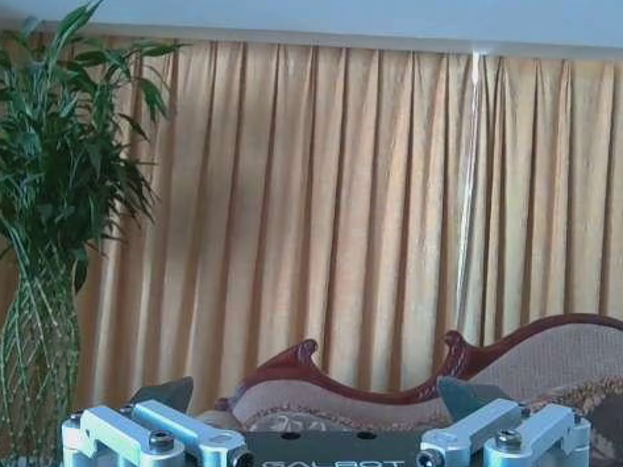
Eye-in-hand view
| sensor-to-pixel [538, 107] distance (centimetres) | 272 |
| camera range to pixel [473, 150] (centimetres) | 266 |
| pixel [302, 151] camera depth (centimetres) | 267 |
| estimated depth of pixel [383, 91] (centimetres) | 271 |
